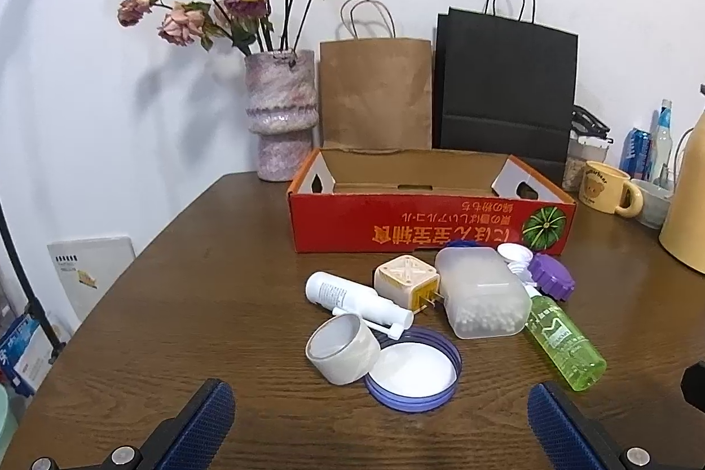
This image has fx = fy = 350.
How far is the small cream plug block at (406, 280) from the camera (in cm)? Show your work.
Real span: about 5.4 cm
Edges: (378, 266), (436, 296)
Span in the image = sqrt((436 - 378)^2 + (296 - 266)^2) = 65 px
Depth = focal length * real span / span in the image = 350 * 5.4 / 65 = 29.1 cm
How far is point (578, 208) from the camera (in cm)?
53.5
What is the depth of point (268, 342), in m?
0.259
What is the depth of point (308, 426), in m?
0.198
